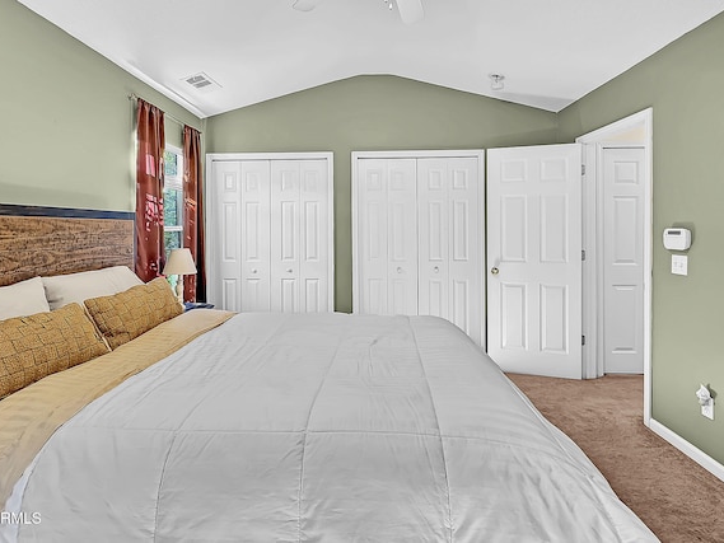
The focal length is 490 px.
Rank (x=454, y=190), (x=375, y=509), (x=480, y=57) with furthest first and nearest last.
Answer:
(x=454, y=190), (x=480, y=57), (x=375, y=509)

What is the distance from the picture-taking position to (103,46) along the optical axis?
3085 millimetres

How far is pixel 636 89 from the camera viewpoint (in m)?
3.40

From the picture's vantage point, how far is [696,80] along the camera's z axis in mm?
2791

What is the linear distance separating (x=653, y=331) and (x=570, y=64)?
6.47ft

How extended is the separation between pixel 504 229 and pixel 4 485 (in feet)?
13.4

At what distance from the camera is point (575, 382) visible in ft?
14.1

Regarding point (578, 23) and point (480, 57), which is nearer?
point (578, 23)

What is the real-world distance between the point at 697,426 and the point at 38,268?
366cm

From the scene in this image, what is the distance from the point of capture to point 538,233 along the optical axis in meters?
4.44

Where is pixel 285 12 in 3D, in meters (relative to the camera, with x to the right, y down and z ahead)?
(-0.49, -1.66, 3.16)

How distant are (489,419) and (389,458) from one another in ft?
1.10

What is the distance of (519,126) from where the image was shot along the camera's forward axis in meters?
4.77

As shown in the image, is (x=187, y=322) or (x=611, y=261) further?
(x=611, y=261)

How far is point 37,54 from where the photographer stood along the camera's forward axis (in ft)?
8.55

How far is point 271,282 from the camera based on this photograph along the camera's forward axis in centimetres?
490

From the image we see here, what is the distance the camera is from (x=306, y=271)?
192 inches

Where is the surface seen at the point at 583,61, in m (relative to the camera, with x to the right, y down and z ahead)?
(1.57, -1.49, 3.56)

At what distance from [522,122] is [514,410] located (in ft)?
12.7

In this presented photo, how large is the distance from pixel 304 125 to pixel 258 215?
995 mm

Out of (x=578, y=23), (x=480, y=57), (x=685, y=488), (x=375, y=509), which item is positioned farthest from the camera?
(x=480, y=57)

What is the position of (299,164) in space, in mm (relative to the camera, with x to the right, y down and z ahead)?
(-613, -1048, 4835)
